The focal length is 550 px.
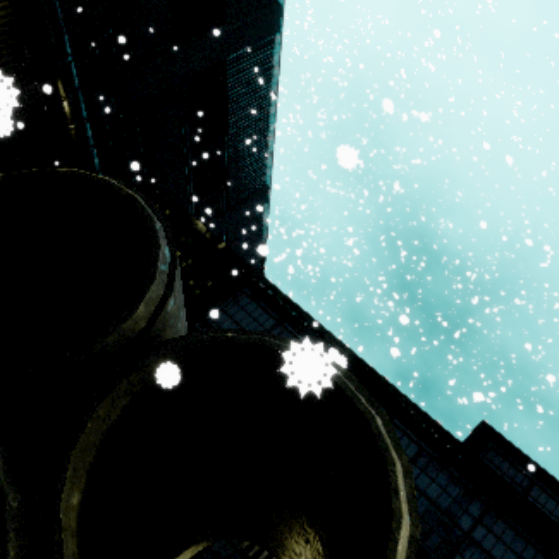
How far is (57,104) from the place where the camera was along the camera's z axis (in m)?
12.3

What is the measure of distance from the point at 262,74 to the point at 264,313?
413 inches

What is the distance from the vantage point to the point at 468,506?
1026 cm

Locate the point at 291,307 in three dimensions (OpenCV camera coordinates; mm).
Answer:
(247, 614, 12270)

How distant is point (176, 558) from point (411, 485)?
16.2ft

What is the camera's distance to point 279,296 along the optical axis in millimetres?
12415

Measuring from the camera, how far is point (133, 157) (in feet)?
55.8

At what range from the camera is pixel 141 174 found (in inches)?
700

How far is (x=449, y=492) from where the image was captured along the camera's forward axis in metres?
10.4

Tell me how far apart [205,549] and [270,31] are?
15.3 metres

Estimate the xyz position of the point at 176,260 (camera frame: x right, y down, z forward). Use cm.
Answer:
(-76, -14, 400)

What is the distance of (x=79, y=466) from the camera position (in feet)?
10.4

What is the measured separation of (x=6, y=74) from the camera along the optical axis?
1238 centimetres

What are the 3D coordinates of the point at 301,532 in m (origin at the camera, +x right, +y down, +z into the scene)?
(0.22, 2.65, 5.86)

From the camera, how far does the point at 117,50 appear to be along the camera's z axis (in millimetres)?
14219
